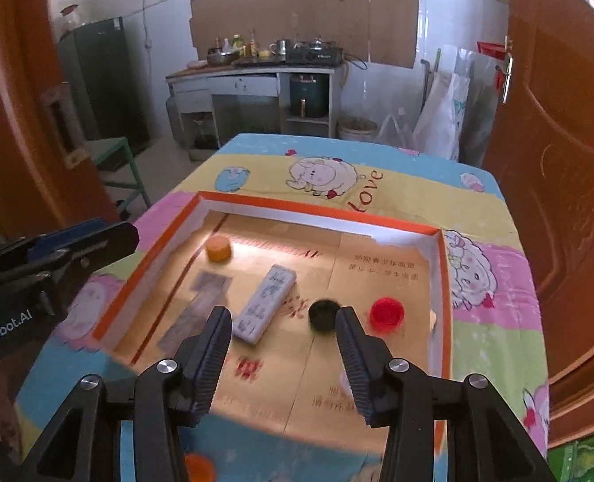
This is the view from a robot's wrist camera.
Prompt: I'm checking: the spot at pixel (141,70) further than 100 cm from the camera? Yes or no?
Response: yes

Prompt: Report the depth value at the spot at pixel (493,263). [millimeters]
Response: 272 mm

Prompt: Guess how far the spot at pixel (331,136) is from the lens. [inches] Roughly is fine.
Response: 65 in

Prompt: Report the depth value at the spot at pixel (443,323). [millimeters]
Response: 201 mm

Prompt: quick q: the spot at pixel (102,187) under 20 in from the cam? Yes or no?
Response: yes

